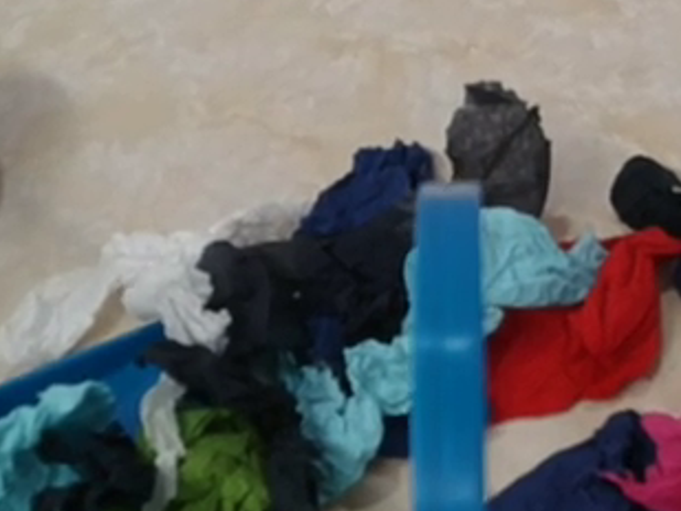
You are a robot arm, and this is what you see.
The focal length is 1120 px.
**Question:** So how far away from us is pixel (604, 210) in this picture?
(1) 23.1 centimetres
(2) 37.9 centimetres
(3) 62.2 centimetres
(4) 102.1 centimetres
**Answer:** (2)

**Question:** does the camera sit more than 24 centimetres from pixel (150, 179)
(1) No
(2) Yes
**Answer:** (2)

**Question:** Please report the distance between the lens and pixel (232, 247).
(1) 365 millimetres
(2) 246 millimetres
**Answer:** (1)

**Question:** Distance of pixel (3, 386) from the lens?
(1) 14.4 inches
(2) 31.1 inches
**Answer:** (1)

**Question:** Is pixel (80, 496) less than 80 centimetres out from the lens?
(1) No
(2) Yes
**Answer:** (2)

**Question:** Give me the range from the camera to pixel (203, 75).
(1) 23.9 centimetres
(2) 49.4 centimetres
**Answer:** (2)

